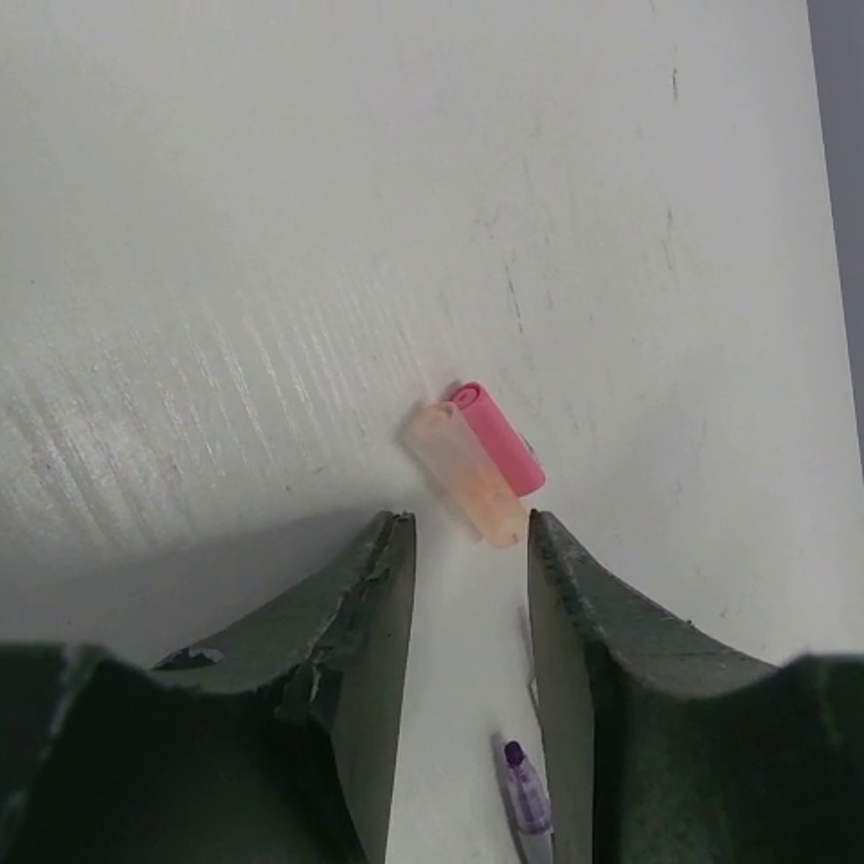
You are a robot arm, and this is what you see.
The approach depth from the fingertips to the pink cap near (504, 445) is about 0.020 m.
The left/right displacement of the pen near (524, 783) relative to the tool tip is 0.015 m right.
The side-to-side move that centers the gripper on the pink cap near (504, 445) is 0.008 m right.
